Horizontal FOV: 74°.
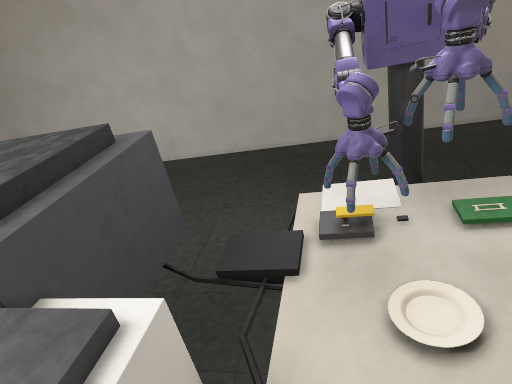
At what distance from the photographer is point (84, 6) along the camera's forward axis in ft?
11.958

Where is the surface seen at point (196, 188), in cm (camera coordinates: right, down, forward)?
(-60.0, -3.5, 345.7)

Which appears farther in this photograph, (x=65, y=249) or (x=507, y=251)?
(x=507, y=251)

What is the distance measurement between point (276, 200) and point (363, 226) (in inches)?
74.46

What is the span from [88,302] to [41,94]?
15.024 feet

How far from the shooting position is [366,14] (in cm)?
133.0

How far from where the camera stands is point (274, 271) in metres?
0.942

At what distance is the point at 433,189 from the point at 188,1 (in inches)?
126.53

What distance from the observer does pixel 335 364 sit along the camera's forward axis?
687 mm

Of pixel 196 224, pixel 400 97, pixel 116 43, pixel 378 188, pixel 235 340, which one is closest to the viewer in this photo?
pixel 378 188

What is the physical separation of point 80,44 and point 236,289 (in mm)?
3430

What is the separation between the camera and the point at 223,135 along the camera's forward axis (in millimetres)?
4069

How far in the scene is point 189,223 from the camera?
2866 mm

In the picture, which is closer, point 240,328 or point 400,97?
point 400,97

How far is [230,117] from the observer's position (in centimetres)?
394.1

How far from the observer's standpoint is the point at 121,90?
13.249 feet

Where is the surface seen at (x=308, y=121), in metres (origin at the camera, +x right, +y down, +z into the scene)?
(0.580, -0.779, 3.787)

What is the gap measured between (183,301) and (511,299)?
1703 millimetres

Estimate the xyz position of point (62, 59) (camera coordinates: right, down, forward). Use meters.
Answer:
(-2.254, -1.543, 3.990)

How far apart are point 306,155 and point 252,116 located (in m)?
0.789

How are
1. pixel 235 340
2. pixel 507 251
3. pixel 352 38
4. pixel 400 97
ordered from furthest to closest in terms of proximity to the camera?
pixel 235 340
pixel 400 97
pixel 352 38
pixel 507 251

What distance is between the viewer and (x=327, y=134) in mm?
3818

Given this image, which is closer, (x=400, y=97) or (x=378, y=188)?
(x=378, y=188)
